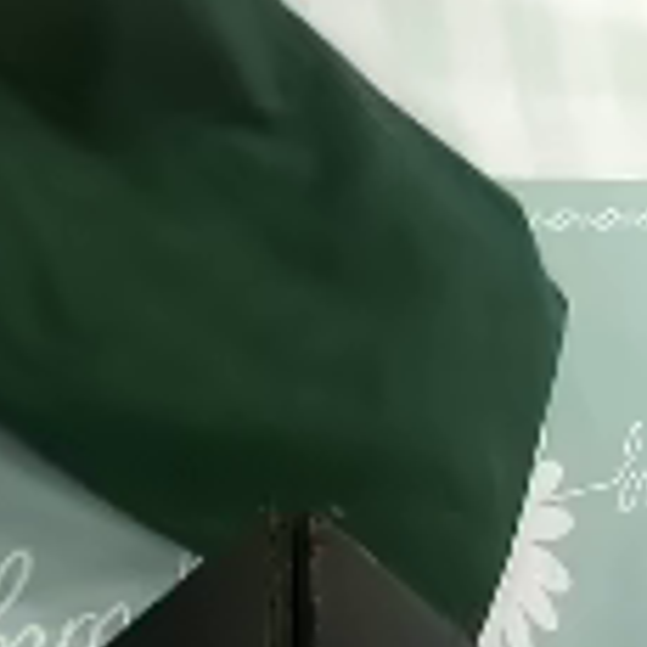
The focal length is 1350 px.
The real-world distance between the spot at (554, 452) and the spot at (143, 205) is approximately 0.218 m.
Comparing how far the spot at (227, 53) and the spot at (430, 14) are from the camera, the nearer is the spot at (227, 53).
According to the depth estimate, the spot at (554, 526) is 0.533 m from the camera.
